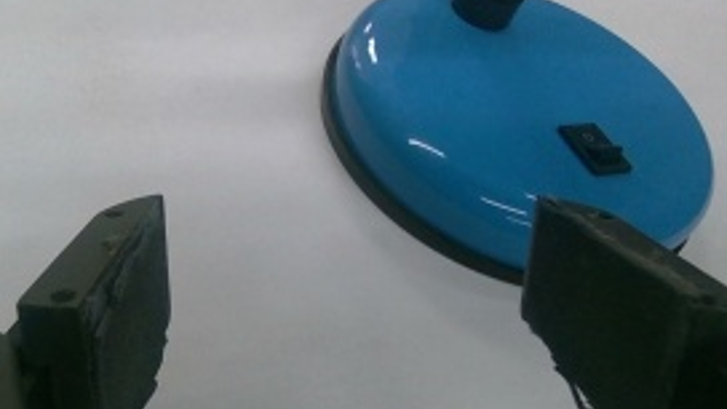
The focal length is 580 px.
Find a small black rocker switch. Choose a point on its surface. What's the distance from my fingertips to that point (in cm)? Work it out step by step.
Where the fingertips would meet: at (340, 237), depth ≈ 11.2 cm
Small black rocker switch: at (594, 148), depth ≈ 18.1 cm
Forward = object depth - fingertip depth = 18.1 - 11.2 = 6.9 cm
Right of the fingertips ≈ 8.6 cm
Down from the fingertips ≈ -2.7 cm
Total distance = √(forward² + right² + down²) = √(6.9² + 8.6² + (-2.7)²) = 11.4 cm
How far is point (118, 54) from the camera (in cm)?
20.5
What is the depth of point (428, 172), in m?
0.172
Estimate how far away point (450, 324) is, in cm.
16.3
